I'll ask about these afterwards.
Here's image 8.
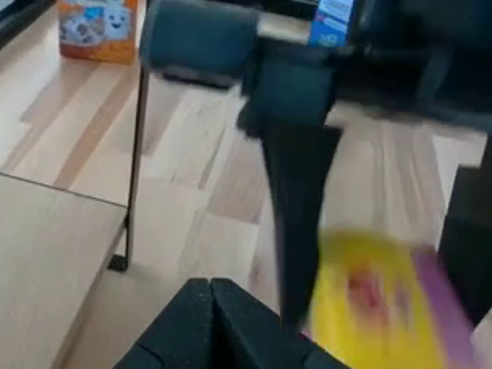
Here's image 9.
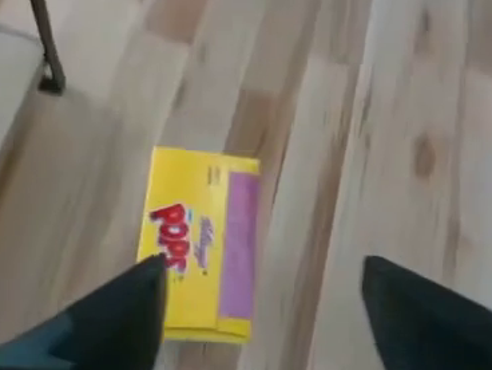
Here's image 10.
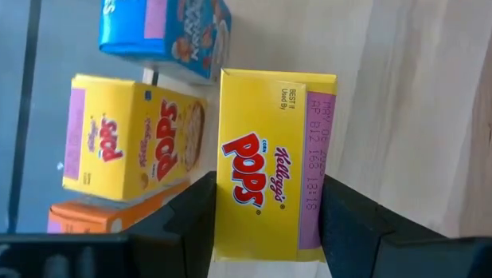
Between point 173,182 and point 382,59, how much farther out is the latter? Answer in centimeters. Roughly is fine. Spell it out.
Five centimetres

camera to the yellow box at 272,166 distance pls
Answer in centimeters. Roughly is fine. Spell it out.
Nine centimetres

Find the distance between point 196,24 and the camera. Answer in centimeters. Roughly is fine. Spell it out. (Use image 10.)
Seventeen centimetres

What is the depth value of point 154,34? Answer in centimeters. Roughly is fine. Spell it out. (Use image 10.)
Fourteen centimetres

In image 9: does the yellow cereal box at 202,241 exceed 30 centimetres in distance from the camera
No

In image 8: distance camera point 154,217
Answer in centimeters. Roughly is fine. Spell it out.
Thirty-five centimetres

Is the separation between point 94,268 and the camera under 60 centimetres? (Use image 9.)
Yes

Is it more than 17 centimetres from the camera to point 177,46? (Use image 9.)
Yes

